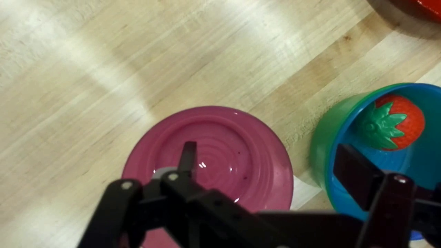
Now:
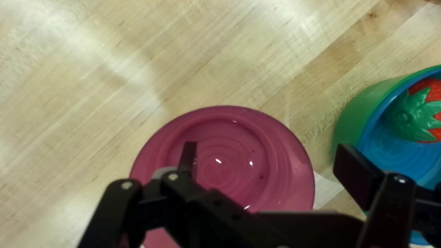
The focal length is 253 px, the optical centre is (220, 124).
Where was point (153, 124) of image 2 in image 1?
[147, 122]
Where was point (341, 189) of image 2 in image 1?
[318, 192]
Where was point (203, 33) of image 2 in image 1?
[199, 41]
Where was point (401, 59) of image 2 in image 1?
[371, 77]
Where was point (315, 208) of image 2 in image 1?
[292, 209]
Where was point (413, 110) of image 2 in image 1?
[379, 121]
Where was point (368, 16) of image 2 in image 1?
[344, 38]
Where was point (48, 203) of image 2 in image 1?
[36, 194]
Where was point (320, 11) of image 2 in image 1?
[304, 30]
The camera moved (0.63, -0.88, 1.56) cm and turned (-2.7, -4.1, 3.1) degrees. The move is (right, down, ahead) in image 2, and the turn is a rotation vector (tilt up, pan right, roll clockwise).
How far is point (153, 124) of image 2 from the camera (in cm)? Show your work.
Match in image 1: (147, 122)
Lens distortion: small
Corrected for the turn = (147, 122) rotated by (2.7, 4.1, -3.1) degrees = (166, 114)
Parallax in x = 166 - 153 = 13 px
Pixels from centre = 166 - 220 = -54 px
Depth = (focal length · move right - pixels from centre · move ahead) / parallax = (253 · 0.63 - (-54) · 1.56) / 13 = (159.39 - (-84.24)) / 13 = 243.63 / 13 = 18.7 cm
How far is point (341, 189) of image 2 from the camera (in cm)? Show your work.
Match in image 1: (318, 192)
Lens distortion: small
Corrected for the turn = (318, 192) rotated by (2.7, 4.1, -3.1) degrees = (342, 175)
Parallax in y = 175 - 189 = -14 px
Pixels from centre = 175 - 124 = 51 px
Depth = (focal length · move down - pixels from centre · move ahead) / parallax = (253 · (-0.88) - 51 · 1.56) / (-14) = (-222.64 - 79.56) / (-14) = -302.2 / (-14) = 21.6 cm
